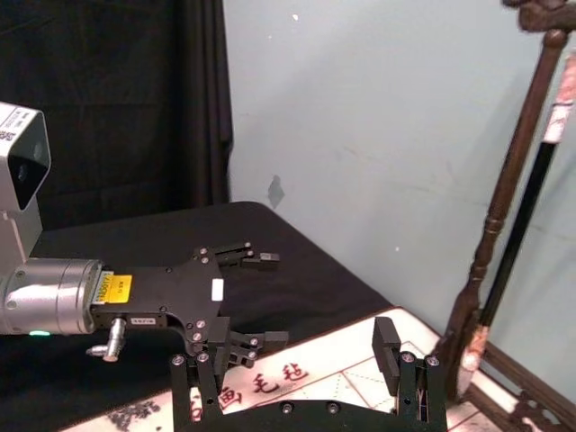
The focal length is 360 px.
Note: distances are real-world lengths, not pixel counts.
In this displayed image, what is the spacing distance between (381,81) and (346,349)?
13.12 inches

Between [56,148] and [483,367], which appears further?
[56,148]

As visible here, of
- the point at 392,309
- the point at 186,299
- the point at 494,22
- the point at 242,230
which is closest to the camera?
the point at 186,299

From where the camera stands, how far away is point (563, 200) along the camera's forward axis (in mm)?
301

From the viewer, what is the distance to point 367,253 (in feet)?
1.72

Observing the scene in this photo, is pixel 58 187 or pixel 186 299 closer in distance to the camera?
pixel 186 299

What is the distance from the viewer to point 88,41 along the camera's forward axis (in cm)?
70.8

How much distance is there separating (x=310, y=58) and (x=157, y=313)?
0.46 meters

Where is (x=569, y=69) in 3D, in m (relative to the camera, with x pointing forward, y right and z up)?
(0.183, 0.147, 0.076)

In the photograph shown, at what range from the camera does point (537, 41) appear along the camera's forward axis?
0.30m

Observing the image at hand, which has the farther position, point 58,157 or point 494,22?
point 58,157

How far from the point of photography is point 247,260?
31.5cm

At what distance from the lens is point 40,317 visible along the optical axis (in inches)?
9.58

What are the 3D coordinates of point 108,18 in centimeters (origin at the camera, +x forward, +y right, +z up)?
(71.3, -36.0, 40.2)

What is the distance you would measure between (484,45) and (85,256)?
600mm

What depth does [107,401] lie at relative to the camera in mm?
331

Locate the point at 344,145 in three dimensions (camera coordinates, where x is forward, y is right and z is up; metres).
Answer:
(0.532, 0.088, 0.106)

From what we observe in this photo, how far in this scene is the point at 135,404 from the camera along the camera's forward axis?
32.9 centimetres

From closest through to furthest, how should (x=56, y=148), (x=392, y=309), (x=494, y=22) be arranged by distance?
(x=494, y=22), (x=392, y=309), (x=56, y=148)

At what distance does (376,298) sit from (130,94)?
67.6 cm

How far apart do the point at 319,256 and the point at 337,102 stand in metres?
0.25

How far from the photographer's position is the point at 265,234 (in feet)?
2.14

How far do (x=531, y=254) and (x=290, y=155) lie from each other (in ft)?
1.41
